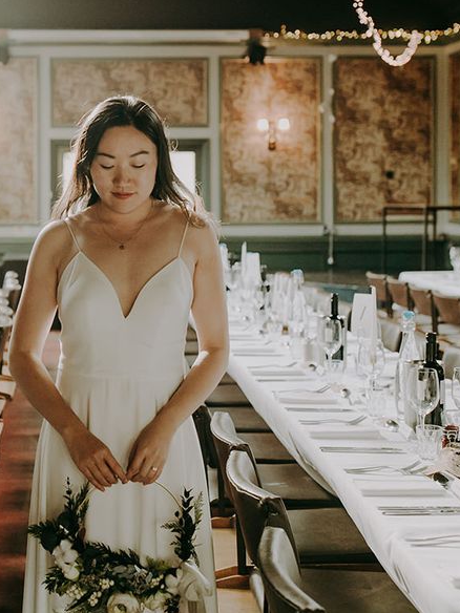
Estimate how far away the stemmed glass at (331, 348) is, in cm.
399.4
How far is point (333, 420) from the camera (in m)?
3.307
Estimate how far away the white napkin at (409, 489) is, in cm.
243.4
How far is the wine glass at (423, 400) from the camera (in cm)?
282.0
